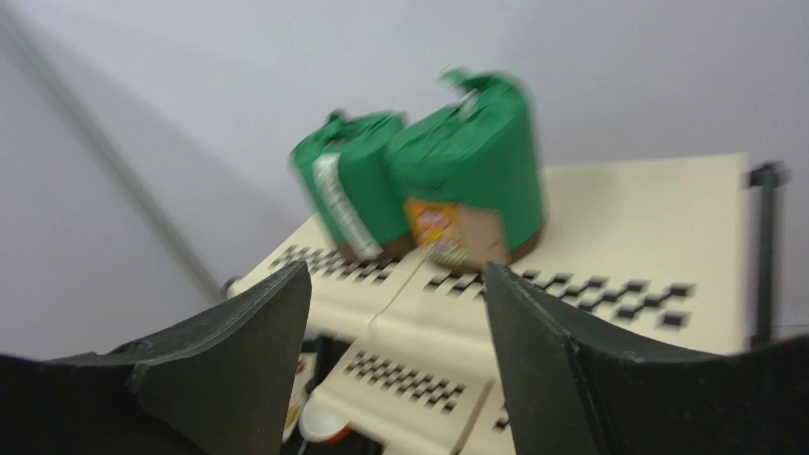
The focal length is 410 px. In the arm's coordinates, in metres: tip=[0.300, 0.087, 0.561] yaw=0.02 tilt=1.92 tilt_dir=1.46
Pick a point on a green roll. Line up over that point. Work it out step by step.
Green roll: pixel (338, 157)
Spot straight below the gripper: below the picture
Gap right in the picture ≈ -0.060 m
Gap up in the picture ≈ 0.203 m
Picture right, in the arm's axes = (cos(yaw), sin(yaw)) = (cos(0.02), sin(0.02)) = (1.000, 0.020)
Picture up, in the arm's axes = (-sin(yaw), cos(yaw)) = (-0.020, 1.000)
Move = gap right × picture right + gap up × picture up = -0.060 × (1.000, 0.020) + 0.203 × (-0.020, 1.000) = (-0.064, 0.202) m
New position = tip + move = (0.300, 0.087) + (-0.064, 0.202) = (0.236, 0.289) m
Distance to move = √((-0.064)² + 0.202²) = 0.212 m
Lined up before moving (within 0.02 m)? 0.212 ≥ 0.02, so no
